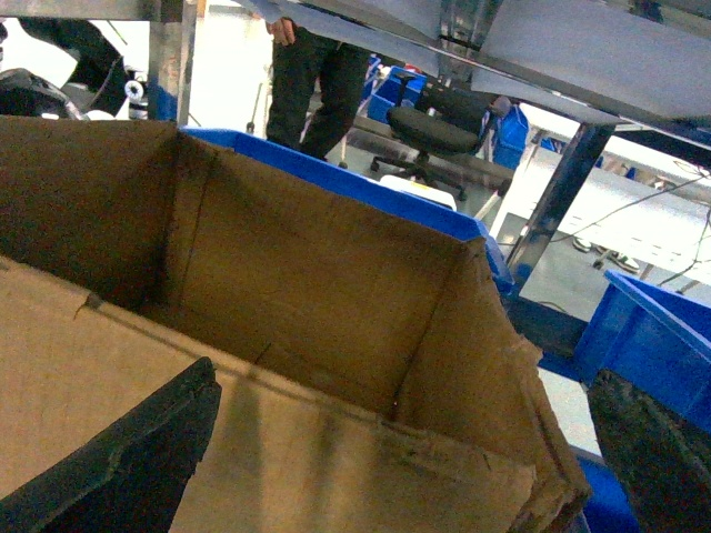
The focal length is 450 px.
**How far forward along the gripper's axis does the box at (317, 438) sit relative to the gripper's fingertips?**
0.5 inches.

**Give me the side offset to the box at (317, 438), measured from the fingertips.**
Left 0.9 inches.

